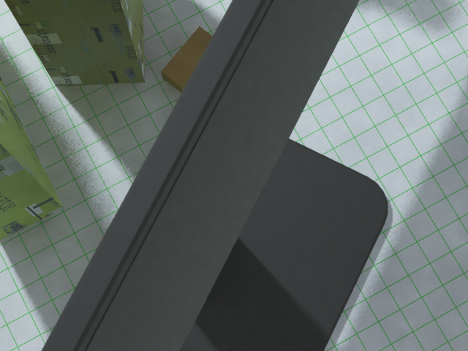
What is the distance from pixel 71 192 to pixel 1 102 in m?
0.096

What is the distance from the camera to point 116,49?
2.066 ft

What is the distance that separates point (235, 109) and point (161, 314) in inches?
4.16

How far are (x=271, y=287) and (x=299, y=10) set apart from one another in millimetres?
365

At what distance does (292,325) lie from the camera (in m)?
0.650

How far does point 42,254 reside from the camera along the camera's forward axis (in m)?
0.672

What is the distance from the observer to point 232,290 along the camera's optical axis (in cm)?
65.5

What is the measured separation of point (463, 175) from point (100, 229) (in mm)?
270

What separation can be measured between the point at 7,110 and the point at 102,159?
3.46 inches

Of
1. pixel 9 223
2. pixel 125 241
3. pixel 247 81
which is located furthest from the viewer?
pixel 9 223

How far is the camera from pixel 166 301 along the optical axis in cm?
34.7

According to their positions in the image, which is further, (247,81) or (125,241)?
(247,81)

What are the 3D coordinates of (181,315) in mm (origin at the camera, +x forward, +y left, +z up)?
(432, 24, -65)

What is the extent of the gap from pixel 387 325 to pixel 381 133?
0.464 feet

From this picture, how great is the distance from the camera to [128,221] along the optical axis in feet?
0.758

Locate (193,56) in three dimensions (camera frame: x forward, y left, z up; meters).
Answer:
(0.688, 0.030, 0.088)

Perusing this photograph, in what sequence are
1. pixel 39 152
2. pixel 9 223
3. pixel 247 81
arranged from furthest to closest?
pixel 39 152 → pixel 9 223 → pixel 247 81

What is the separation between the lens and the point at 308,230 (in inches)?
26.17

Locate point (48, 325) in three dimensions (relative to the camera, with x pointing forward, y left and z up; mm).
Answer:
(660, 132, -107)

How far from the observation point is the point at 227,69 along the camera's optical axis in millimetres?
241

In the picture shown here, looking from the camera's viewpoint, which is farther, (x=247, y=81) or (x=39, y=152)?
(x=39, y=152)

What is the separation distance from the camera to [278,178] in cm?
67.3
